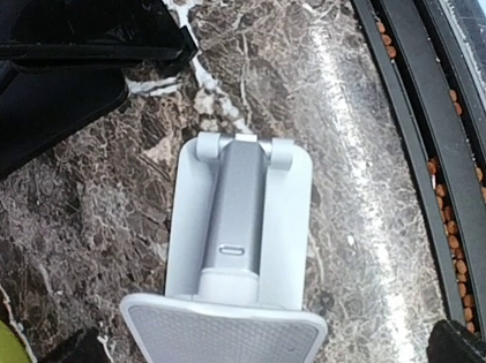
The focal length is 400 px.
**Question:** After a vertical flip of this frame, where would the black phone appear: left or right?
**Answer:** left

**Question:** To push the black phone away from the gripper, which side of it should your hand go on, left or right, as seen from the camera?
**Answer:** right

